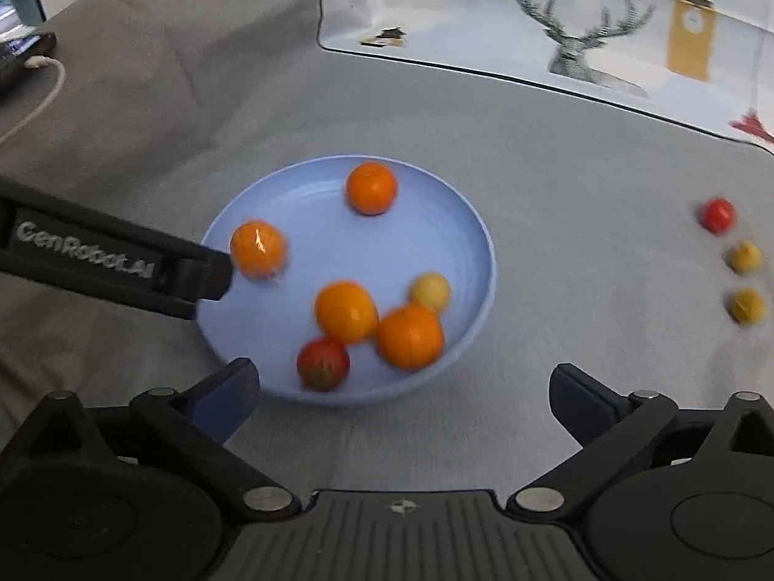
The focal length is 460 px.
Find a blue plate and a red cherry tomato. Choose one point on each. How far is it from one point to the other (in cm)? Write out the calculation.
Blue plate: pixel (431, 230), depth ≈ 32.7 cm
Red cherry tomato: pixel (324, 361), depth ≈ 24.8 cm
Offset in the image plane ≈ 9.8 cm
Depth offset = 32.7 − 24.8 = 7.9 cm
Distance = √(offset in the image plane² + depth offset²) = √(9.8² + 7.9²) = 12.6 cm
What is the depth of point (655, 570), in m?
0.04
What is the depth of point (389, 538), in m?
0.05
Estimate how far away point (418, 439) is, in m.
0.24
